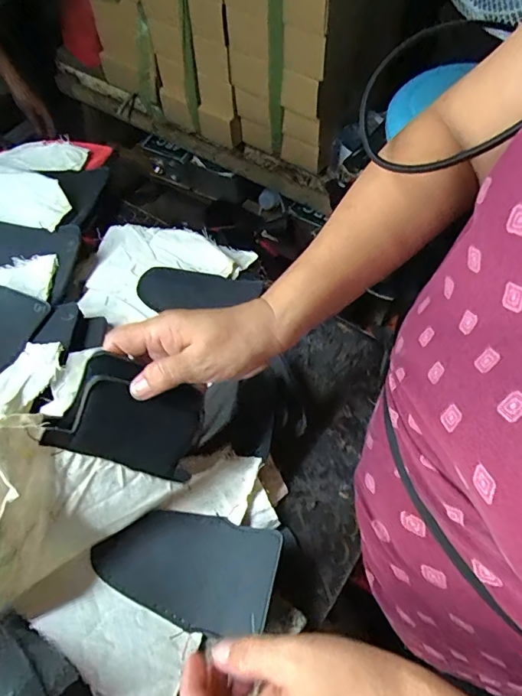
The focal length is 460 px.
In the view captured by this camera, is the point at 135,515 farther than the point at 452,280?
Yes

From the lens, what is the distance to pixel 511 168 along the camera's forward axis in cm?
22.1

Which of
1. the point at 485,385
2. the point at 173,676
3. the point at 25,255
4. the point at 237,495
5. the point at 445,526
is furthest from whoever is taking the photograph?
the point at 25,255

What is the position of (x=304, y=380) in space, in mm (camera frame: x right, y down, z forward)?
(43, 32, 454)

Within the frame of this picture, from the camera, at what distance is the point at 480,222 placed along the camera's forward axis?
24.0cm

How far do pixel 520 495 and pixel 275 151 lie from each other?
0.93m

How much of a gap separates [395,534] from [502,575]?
91 mm

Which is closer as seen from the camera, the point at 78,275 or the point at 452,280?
the point at 452,280

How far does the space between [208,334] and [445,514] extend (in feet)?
0.60

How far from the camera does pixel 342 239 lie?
33.4cm

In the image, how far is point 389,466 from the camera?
338 mm

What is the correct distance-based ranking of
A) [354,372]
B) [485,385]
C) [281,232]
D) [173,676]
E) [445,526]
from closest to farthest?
[485,385] → [445,526] → [173,676] → [354,372] → [281,232]

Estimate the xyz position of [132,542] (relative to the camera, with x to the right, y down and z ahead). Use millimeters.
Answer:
(-105, 159, 371)

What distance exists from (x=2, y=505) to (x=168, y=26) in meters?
0.97

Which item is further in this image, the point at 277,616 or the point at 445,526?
the point at 277,616

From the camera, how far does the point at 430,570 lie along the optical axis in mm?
304

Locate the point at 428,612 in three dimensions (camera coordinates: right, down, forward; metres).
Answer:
(0.118, 0.186, 0.320)

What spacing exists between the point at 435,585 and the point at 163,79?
1.10 metres

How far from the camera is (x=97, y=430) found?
1.017 ft

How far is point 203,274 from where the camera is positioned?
52.3 cm

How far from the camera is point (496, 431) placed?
0.19 meters

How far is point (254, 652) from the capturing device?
256 mm

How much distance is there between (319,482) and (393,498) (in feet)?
0.30
